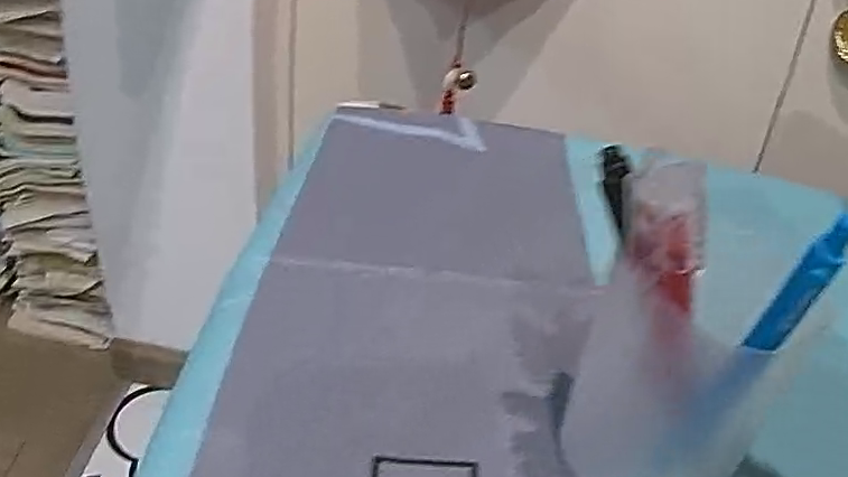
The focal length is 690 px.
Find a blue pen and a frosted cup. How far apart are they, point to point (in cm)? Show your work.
Blue pen: pixel (823, 256), depth ≈ 15.3 cm
Frosted cup: pixel (668, 408), depth ≈ 20.8 cm
Offset across the image ≈ 4.9 cm
Depth offset = 20.8 - 15.3 = 5.5 cm
Distance = sqrt(offset across the image^2 + depth offset^2) = sqrt(4.9^2 + 5.5^2) = 7.4 cm
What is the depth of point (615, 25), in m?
0.62
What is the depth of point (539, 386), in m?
0.29
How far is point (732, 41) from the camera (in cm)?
61.5
